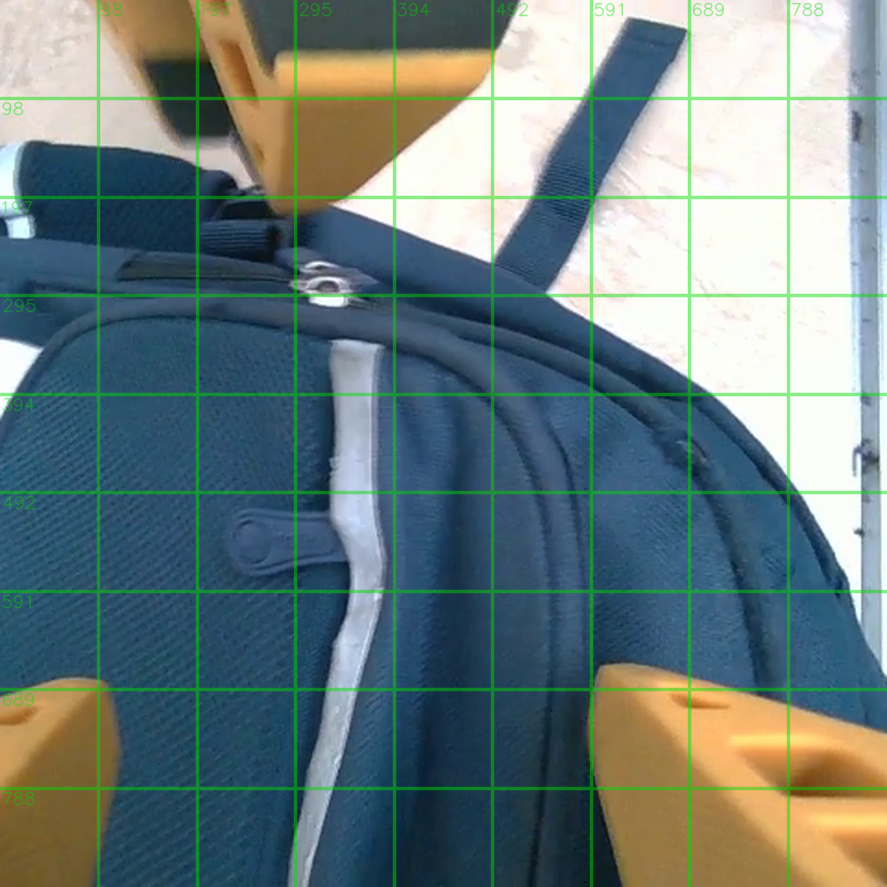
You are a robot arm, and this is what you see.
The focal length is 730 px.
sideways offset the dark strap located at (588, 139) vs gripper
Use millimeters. 88 right
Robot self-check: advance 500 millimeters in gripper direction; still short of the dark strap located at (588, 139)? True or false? False
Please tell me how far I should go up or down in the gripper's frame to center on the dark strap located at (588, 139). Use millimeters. 55 up
